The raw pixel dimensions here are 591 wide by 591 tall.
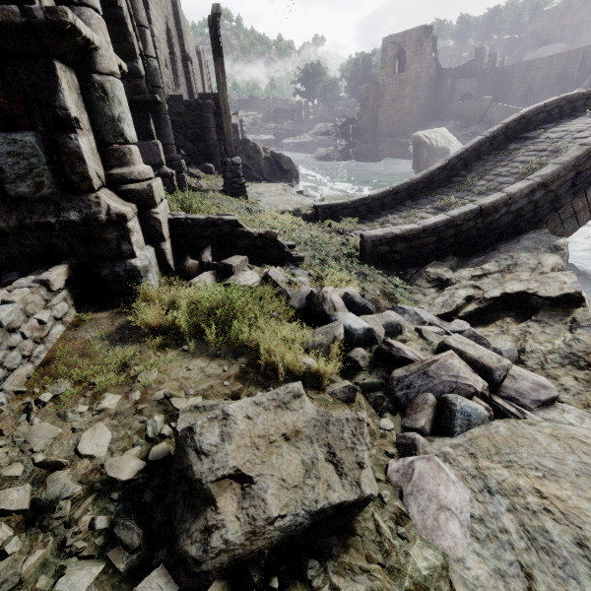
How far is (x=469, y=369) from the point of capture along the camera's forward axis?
314 cm

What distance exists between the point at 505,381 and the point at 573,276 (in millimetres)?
2871

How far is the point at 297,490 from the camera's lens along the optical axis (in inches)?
71.3

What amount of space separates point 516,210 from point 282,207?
660 centimetres

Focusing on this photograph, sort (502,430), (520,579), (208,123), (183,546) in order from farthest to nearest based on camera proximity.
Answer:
(208,123) > (502,430) > (520,579) > (183,546)

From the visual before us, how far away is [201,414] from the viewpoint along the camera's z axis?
80.9 inches

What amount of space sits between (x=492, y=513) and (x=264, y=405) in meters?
1.66

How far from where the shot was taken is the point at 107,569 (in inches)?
63.1

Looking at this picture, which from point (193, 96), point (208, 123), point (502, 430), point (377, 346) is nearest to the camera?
point (502, 430)

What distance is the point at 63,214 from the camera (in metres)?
3.40

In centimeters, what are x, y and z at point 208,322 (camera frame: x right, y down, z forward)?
(-91, 28, 330)

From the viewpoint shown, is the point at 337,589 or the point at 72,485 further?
the point at 72,485

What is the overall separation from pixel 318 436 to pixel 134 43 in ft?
29.7

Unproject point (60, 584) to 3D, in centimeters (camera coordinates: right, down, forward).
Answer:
(-108, 133, 148)

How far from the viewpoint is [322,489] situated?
5.89 feet

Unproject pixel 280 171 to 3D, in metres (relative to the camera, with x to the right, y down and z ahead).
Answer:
(-0.89, -7.25, 18.28)

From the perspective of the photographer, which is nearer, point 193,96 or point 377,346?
point 377,346

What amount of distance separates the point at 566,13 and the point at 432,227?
8313cm

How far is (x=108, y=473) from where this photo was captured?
192cm

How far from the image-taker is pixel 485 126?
32.6 metres

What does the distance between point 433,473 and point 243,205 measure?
8637 millimetres

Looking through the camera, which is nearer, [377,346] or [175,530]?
[175,530]

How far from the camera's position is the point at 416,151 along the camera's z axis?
27.2 meters
